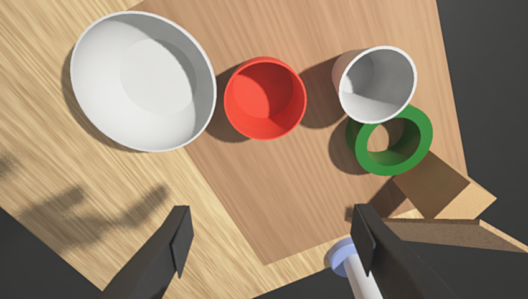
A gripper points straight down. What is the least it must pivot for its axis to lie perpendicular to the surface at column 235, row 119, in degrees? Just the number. 88
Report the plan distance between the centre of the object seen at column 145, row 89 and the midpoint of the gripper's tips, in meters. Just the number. 0.14
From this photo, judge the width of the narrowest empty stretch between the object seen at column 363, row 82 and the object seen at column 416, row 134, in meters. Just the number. 0.01
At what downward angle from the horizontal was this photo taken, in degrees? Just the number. 64
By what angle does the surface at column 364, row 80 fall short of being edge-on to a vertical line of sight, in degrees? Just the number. 90
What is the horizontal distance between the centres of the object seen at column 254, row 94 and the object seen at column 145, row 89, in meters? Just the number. 0.15
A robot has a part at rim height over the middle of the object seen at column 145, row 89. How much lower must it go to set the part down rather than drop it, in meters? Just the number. 0.05
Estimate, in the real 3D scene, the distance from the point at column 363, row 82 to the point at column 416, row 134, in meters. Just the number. 0.11
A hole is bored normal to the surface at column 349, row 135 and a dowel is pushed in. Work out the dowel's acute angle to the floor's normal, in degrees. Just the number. 90
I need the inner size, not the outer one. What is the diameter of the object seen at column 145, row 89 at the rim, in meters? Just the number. 0.16
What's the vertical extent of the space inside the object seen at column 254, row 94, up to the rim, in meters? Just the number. 0.07
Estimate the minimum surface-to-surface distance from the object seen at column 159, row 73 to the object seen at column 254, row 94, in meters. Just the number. 0.01
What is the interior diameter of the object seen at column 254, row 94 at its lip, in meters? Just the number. 0.10
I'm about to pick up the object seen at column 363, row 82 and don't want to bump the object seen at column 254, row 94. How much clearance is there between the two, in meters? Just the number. 0.04
